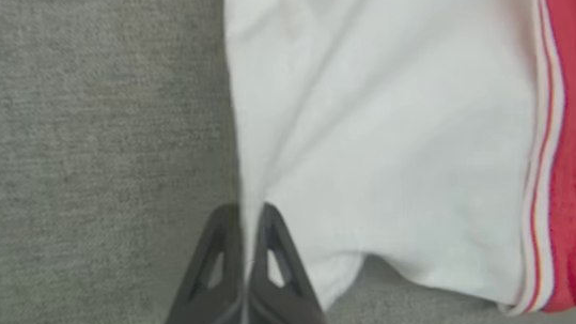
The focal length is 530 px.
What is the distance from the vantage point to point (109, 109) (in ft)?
0.411

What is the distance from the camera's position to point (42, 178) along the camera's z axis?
11.9cm

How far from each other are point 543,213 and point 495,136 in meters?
0.032

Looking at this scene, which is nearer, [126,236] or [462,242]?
[126,236]

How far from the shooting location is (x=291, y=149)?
0.424 feet

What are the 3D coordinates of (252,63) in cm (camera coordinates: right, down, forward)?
(-0.9, -2.4, 12.6)

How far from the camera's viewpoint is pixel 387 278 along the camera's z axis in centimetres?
15.7

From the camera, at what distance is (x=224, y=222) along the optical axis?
0.098 meters

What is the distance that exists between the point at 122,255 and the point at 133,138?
30mm

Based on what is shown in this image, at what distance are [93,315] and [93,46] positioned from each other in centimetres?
6.7

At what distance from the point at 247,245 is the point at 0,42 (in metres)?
0.078

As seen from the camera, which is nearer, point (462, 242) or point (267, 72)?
point (267, 72)

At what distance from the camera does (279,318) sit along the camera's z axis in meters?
0.075

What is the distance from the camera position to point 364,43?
0.464ft

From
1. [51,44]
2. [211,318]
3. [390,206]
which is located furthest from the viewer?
[390,206]

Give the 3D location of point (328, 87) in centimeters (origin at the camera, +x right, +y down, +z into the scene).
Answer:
(1.0, -1.9, 13.6)

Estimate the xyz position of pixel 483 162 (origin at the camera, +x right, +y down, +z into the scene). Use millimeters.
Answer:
(56, 0, 157)

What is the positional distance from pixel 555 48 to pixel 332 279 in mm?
98

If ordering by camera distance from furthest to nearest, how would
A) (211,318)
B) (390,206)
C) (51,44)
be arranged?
(390,206) → (51,44) → (211,318)

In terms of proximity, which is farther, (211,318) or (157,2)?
(157,2)

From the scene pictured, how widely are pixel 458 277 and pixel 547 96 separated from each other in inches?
2.35

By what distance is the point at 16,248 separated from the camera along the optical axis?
0.383 ft

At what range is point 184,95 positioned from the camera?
0.436 feet
